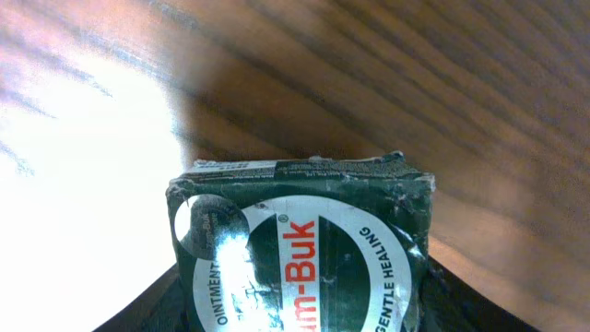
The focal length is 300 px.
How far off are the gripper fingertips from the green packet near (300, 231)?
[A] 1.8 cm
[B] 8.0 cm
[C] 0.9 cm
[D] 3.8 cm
D
